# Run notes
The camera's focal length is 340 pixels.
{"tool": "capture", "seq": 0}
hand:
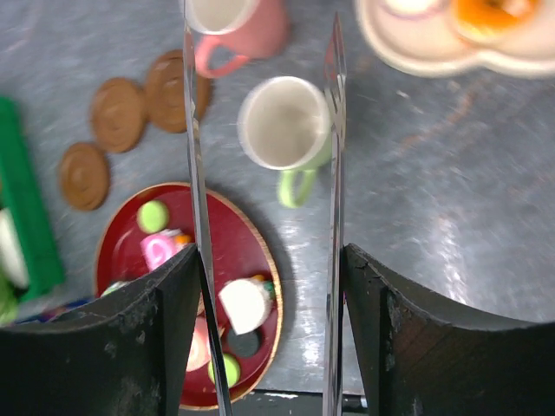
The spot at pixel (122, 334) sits 70 millimetres from the camera.
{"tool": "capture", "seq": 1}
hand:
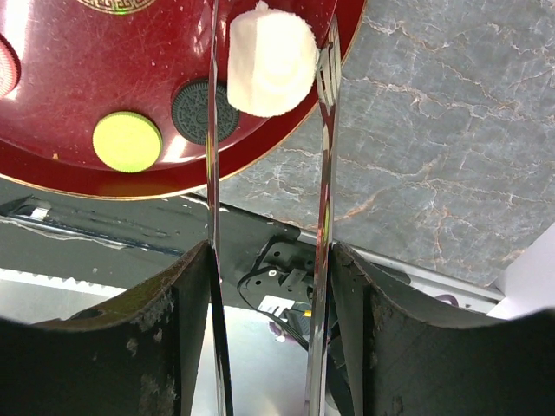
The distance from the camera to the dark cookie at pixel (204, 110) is 232 millimetres.
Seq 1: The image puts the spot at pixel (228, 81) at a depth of 223 millimetres.
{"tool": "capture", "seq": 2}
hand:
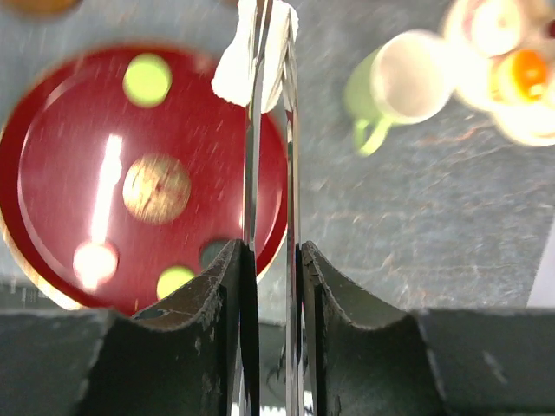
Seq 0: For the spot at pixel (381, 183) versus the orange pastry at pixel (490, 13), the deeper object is the spot at pixel (381, 183).
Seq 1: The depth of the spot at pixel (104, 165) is 247 millimetres.
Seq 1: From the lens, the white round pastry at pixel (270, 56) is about 195 millimetres away.
